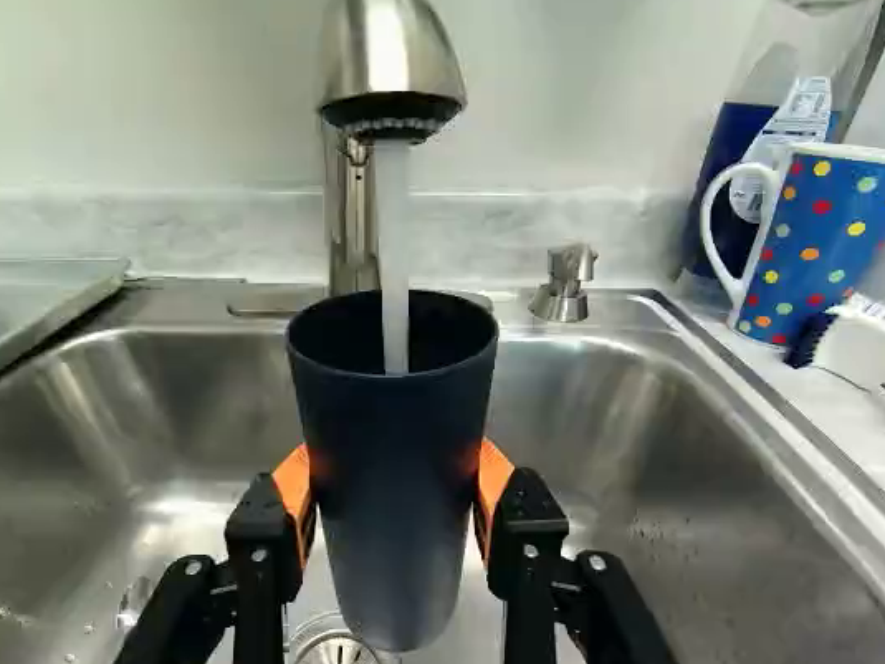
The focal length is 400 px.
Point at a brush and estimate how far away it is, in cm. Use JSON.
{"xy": [846, 346], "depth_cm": 28.7}
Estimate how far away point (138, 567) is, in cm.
37.7
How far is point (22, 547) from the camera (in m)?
0.312
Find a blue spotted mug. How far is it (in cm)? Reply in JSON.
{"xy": [821, 235], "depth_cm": 27.2}
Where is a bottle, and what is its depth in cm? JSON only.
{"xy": [740, 136], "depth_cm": 32.0}
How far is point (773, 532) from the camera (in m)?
0.220
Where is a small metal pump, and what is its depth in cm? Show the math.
Pixel: (563, 285)
Edges: (556, 322), (567, 245)
Size in pixels = sqrt((567 - 556)^2 + (322 - 245)^2) = 78 px
Physical size ≈ 6.7 cm
Distance from the camera = focal length * physical size / size in pixels = 400 * 6.7 / 78 = 34.4 cm
